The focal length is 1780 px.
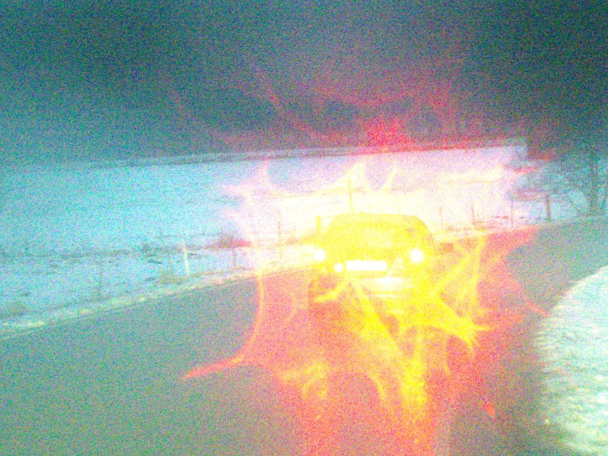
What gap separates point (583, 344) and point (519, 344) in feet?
2.69

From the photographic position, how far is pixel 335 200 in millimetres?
22786

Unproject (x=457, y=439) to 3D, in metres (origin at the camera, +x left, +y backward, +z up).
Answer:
(-1.07, -12.39, -1.47)

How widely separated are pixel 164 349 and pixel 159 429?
7008 mm

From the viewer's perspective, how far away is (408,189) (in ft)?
74.4

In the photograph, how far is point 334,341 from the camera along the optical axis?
74.5 feet

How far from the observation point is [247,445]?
11.7 m

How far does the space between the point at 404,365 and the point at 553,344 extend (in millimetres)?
2142

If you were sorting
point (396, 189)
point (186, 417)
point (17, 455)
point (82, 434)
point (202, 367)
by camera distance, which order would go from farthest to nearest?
point (396, 189), point (202, 367), point (186, 417), point (82, 434), point (17, 455)

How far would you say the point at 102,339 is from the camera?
20579mm

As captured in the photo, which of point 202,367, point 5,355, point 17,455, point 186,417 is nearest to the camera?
point 17,455

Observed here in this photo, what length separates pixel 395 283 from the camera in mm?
22633

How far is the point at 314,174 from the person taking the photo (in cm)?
2254

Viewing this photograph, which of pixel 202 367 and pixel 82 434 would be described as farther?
pixel 202 367

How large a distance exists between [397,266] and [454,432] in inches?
379

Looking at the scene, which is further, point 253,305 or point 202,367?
point 253,305

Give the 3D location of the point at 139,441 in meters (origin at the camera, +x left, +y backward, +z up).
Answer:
(1.11, -12.01, -1.44)

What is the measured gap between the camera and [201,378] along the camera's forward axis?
16.3 meters

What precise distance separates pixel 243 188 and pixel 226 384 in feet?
23.6

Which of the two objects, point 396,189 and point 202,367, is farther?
point 396,189

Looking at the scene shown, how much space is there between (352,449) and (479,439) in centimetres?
118

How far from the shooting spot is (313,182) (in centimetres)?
2281

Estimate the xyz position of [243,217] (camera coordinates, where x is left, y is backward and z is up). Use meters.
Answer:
(0.77, -22.74, 0.13)
